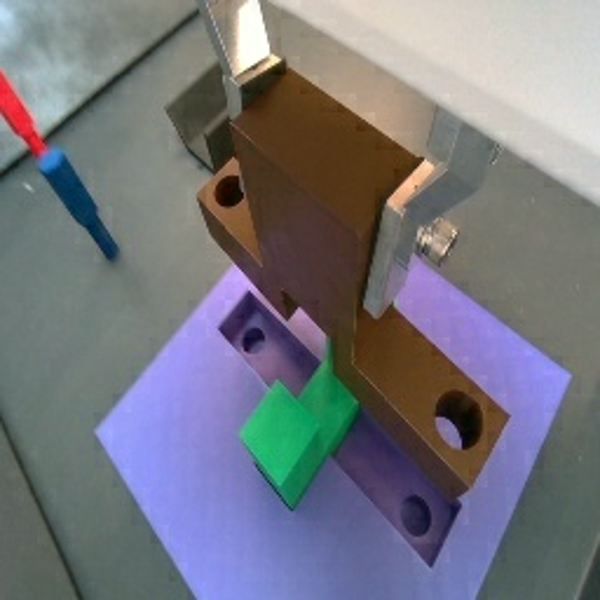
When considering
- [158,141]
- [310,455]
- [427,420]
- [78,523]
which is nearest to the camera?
[427,420]

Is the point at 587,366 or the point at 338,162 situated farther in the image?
the point at 587,366

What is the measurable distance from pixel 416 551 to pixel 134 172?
0.414 meters

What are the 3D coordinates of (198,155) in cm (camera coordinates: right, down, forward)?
(-11.1, -12.9, 42.9)

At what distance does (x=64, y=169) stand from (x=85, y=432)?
6.72 inches

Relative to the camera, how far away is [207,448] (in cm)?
24.4

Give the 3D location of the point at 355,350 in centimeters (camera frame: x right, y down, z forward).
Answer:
(3.1, 1.8, 18.1)

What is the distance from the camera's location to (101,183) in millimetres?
438

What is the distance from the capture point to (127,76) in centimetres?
52.0

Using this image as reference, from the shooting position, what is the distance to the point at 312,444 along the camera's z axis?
0.635 feet

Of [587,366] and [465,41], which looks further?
[587,366]

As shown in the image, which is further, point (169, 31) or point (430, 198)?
point (169, 31)

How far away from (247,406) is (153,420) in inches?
2.62

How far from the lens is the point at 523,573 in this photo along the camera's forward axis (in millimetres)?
242

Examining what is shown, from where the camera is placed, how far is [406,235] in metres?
0.115

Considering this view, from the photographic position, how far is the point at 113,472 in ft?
0.983

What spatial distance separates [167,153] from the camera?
0.446 metres

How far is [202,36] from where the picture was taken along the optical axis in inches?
21.20

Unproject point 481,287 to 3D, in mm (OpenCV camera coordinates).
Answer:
(170, -11, 328)

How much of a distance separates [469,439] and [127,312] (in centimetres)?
31.3

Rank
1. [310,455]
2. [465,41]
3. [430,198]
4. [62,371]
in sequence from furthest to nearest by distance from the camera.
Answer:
1. [62,371]
2. [310,455]
3. [430,198]
4. [465,41]

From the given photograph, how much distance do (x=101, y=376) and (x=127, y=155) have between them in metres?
0.223

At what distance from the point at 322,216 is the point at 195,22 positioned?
1.797 ft
